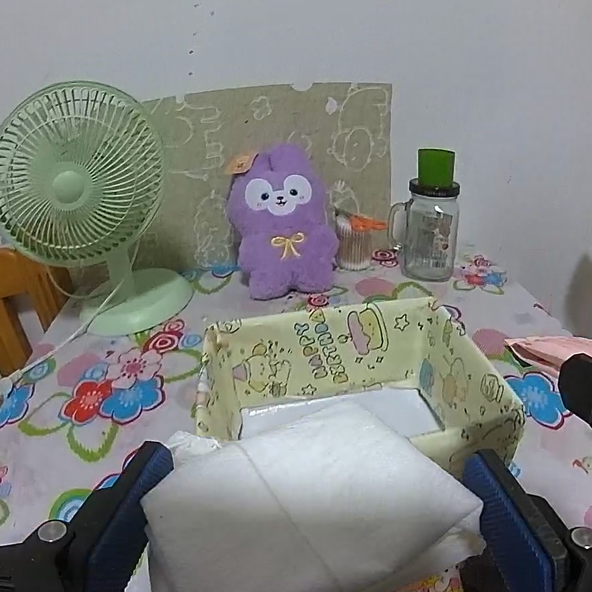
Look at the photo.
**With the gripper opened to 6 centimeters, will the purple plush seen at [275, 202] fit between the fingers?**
No

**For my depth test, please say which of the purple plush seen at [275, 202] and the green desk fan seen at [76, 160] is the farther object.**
It would be the purple plush.

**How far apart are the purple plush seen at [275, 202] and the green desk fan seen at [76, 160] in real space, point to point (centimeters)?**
Approximately 26.6 centimeters.

